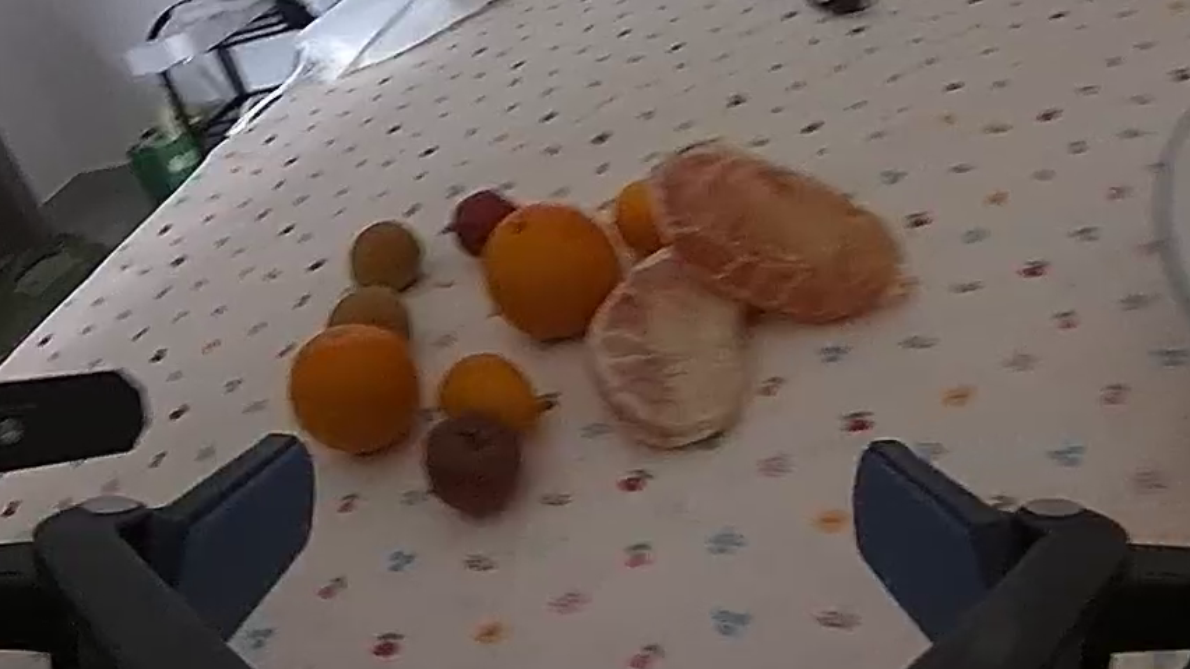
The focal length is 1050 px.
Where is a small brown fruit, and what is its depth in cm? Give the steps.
Pixel: (468, 449)
Opposite edges: (472, 415), (472, 516)
Apparent span = 516 - 415 = 101 px
Physical span: about 2.6 cm
Depth = focal length * physical span / apparent span = 1050 * 2.6 / 101 = 27.0 cm
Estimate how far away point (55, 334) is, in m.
0.43
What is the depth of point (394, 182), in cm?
44.9
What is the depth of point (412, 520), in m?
0.26
